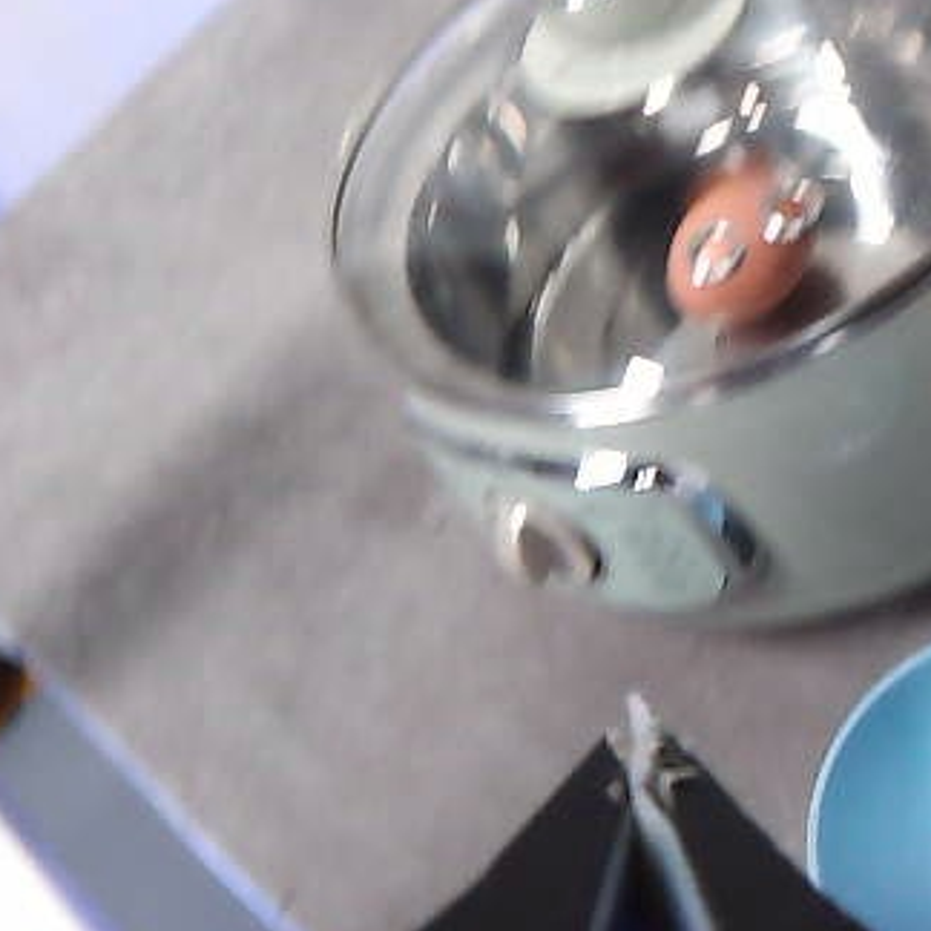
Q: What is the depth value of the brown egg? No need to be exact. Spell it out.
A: thirty-three centimetres
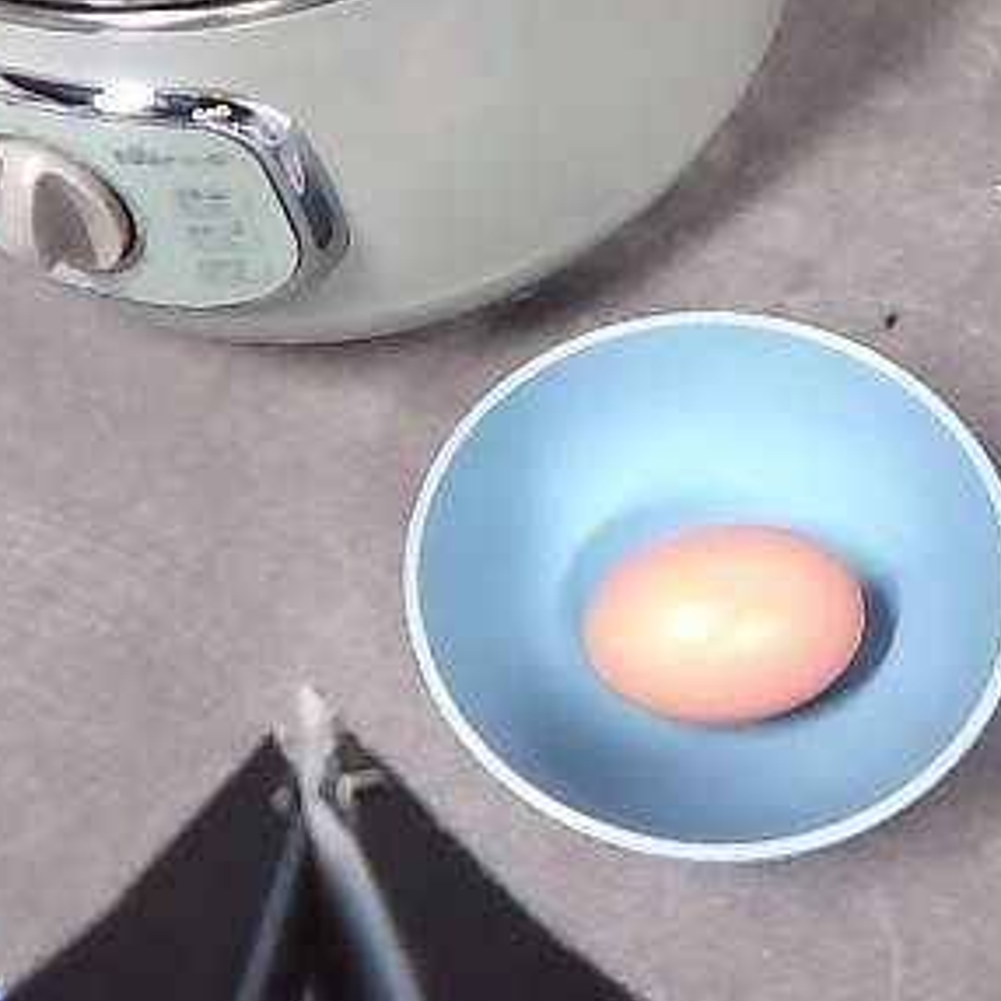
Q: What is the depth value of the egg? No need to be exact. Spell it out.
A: thirty-three centimetres
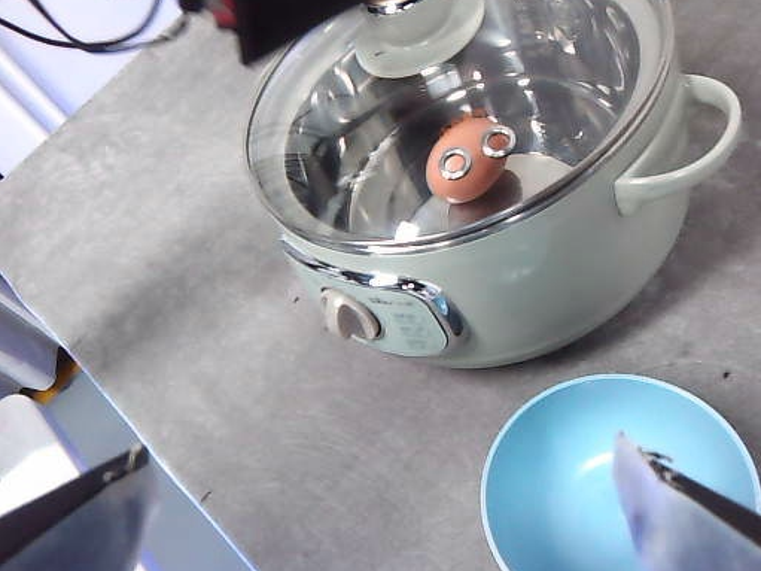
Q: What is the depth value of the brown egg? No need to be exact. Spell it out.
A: thirty-three centimetres
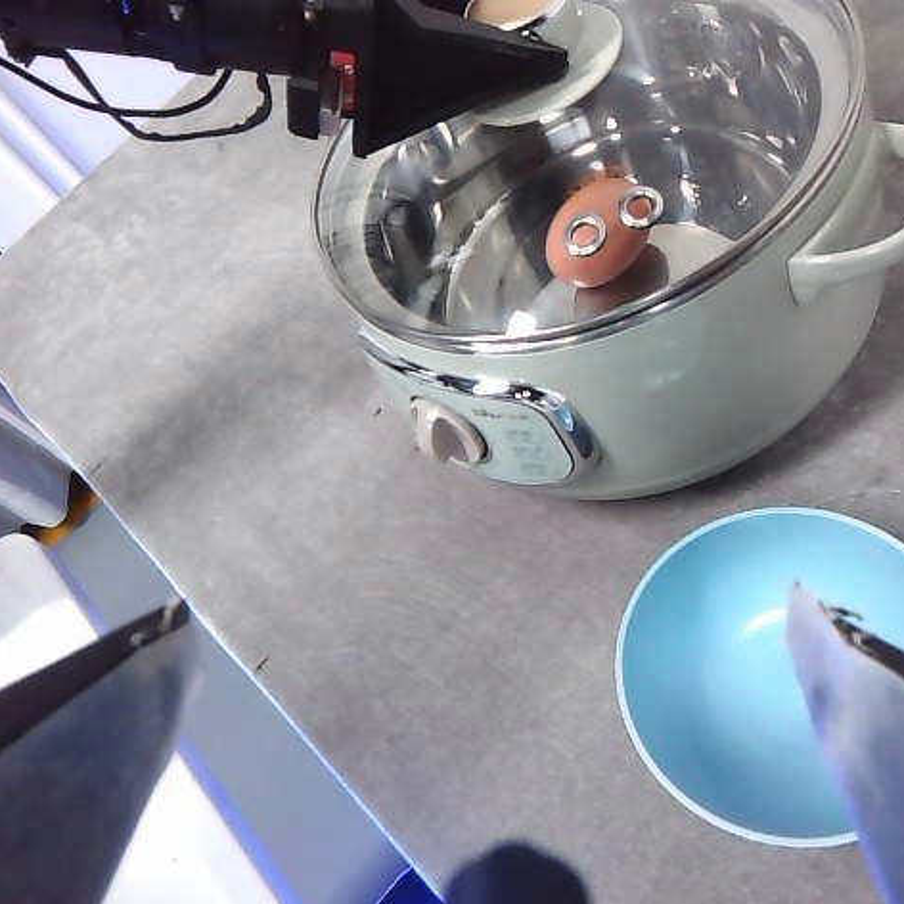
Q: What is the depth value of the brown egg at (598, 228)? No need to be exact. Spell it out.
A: thirty-one centimetres
